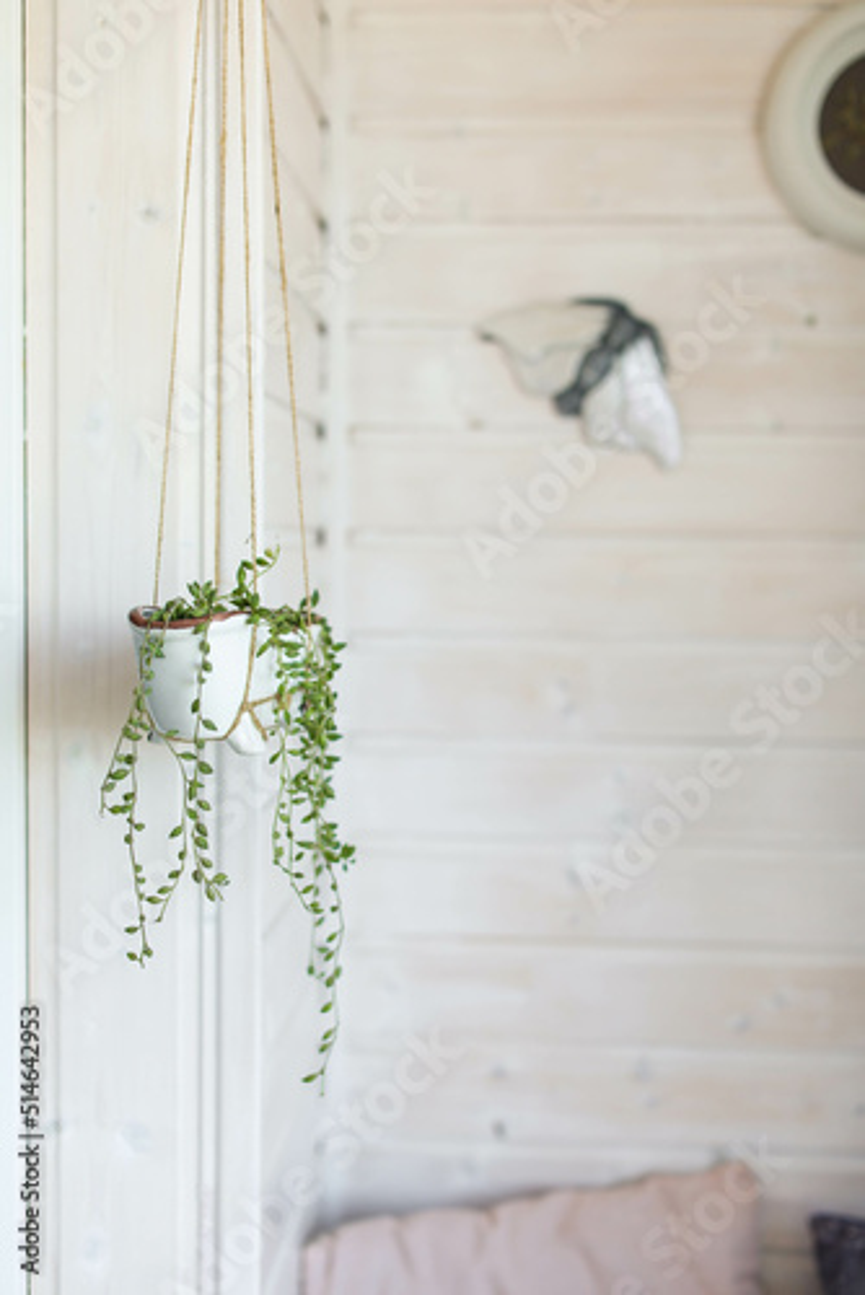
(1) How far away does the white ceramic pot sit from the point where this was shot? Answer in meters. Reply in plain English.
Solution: Along the camera's viewing axis, the white ceramic pot is 1.24 m out.
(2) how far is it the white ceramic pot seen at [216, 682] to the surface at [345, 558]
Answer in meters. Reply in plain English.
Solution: Measured point to point, the white ceramic pot seen at [216, 682] and the surface at [345, 558] are 0.48 m apart.
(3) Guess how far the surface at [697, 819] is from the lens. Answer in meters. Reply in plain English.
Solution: The surface at [697, 819] has a depth from the camera of 1.71 m.
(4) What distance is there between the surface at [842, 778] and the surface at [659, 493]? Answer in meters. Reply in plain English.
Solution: The segment joining the surface at [842, 778] and the surface at [659, 493] has a length of 0.30 m.
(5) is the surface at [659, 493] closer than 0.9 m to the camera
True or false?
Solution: false
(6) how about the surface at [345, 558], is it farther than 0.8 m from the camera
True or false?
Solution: true
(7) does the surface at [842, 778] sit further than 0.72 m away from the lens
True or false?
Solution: true
